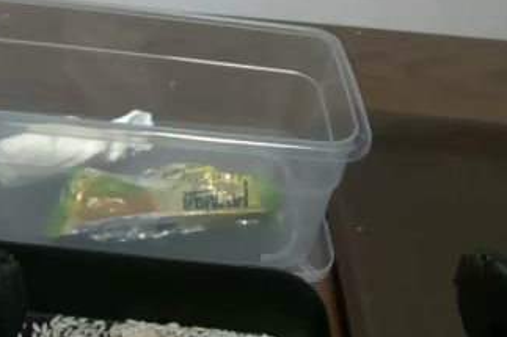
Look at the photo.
> Tell me whether the jaws would still fall short of the white tissue once pushed 24cm along their axis.
nope
> Quick one: is the white tissue leftward of the tool tip?
yep
